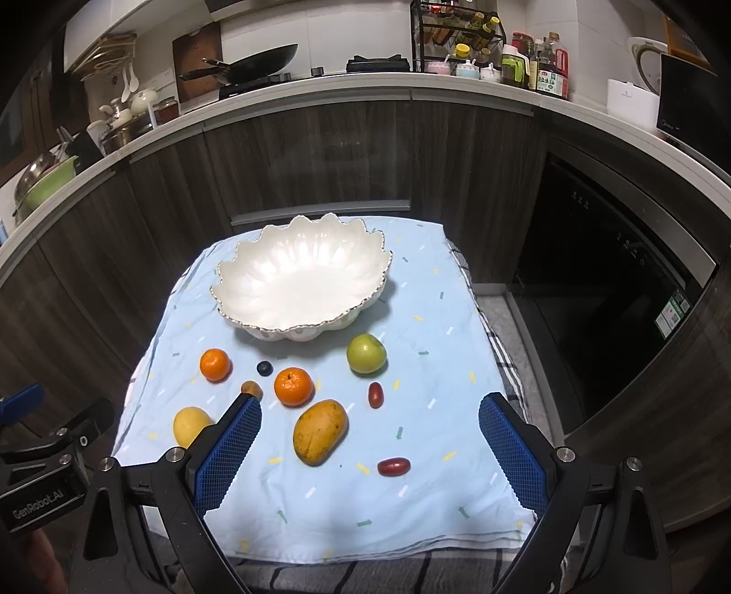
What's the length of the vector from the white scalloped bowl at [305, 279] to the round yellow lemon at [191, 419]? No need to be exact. around 0.30 metres
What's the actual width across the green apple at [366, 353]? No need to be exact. around 0.05 metres
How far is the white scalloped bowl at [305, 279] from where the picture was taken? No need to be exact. around 0.48 metres
